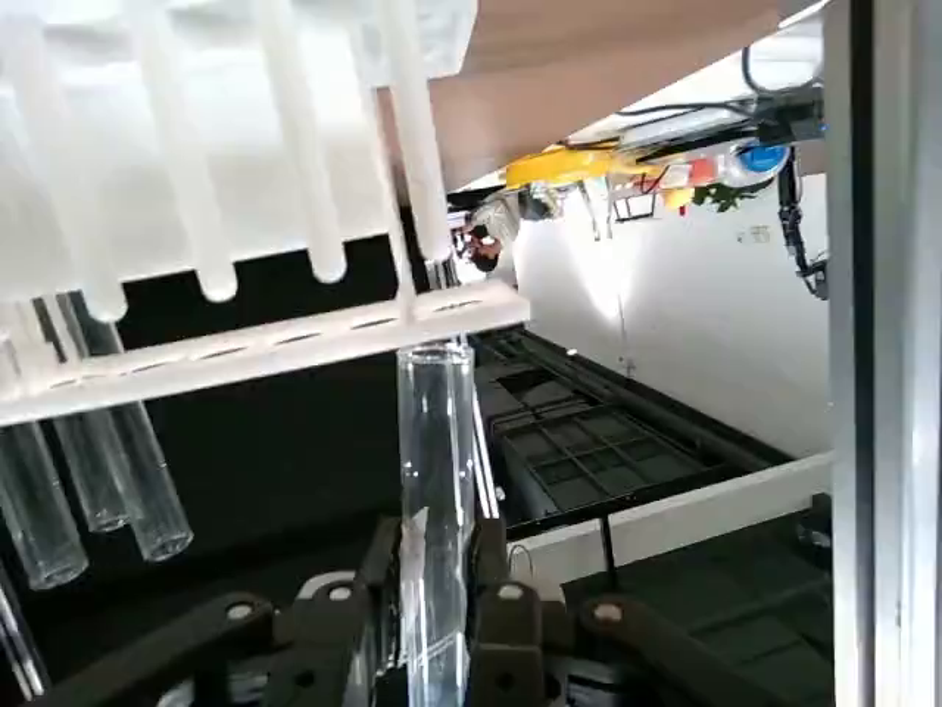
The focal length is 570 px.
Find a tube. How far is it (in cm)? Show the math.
Location: (436, 371)
Edges: (404, 525), (471, 525)
Apparent size = 471 - 404 = 67 px
Actual size ≈ 1.7 cm
Depth = focal length * actual size / apparent size = 570 * 1.7 / 67 = 14.5 cm
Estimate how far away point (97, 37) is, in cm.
13.8
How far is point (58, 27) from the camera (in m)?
0.131
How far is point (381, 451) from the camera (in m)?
1.442
